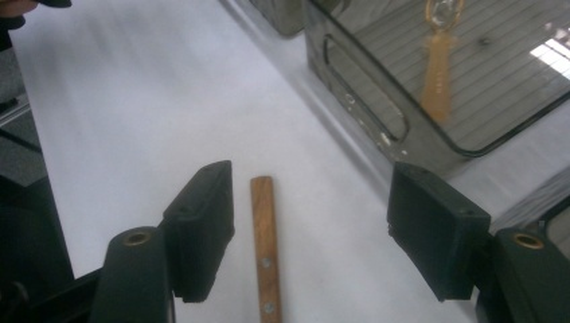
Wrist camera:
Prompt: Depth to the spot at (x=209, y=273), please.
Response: 7.5 centimetres.

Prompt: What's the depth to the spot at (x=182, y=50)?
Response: 28.6 centimetres.

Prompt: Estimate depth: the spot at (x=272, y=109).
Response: 24.7 centimetres.

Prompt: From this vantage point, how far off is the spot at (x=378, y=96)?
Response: 21.1 centimetres.

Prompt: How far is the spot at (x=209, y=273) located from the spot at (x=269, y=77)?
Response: 21.2 centimetres.

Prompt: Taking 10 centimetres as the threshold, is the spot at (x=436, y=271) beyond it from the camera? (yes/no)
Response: No.

